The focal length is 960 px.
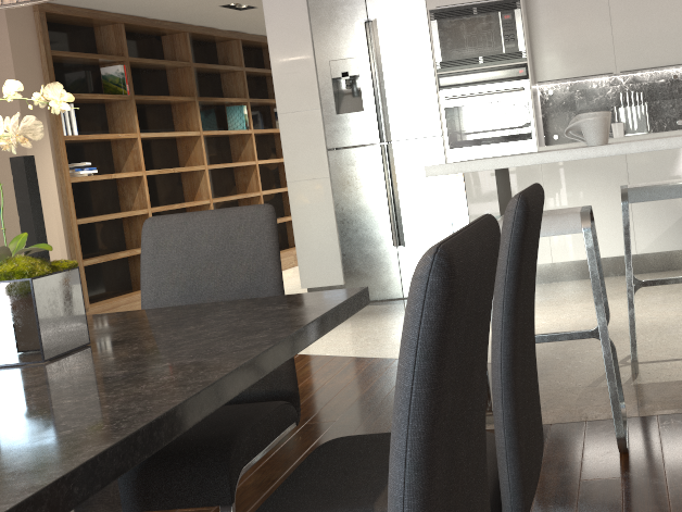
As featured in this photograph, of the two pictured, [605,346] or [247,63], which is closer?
[605,346]

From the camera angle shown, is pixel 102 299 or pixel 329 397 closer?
pixel 329 397

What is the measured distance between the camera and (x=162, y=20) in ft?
29.0

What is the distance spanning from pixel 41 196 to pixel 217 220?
17.0ft

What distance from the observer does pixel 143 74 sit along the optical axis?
9.01 m

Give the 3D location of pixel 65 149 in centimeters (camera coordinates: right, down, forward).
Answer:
(-203, -81, 762)

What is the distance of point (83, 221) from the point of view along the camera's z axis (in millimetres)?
7766

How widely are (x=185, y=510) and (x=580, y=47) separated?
15.7ft

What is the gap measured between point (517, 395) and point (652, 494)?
137 cm

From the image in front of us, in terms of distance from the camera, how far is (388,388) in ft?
14.6

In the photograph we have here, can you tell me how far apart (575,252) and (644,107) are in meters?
1.23

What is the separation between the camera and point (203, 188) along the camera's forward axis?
932 centimetres

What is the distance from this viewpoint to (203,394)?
138cm

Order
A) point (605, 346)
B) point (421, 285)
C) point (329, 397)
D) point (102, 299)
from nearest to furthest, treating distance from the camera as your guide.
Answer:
point (421, 285) → point (605, 346) → point (329, 397) → point (102, 299)

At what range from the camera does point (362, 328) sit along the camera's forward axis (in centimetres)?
613

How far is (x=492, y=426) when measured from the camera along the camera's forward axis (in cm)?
358

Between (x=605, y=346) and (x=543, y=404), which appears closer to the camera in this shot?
(x=605, y=346)

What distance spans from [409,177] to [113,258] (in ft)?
8.40

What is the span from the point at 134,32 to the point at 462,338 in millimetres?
8473

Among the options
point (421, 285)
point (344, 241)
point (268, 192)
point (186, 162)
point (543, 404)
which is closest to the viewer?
point (421, 285)

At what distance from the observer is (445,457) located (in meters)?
0.88

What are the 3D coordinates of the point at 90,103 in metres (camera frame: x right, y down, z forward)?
(-2.03, -1.27, 8.35)

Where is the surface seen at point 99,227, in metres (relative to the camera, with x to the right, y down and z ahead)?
(-1.95, -0.24, 8.34)
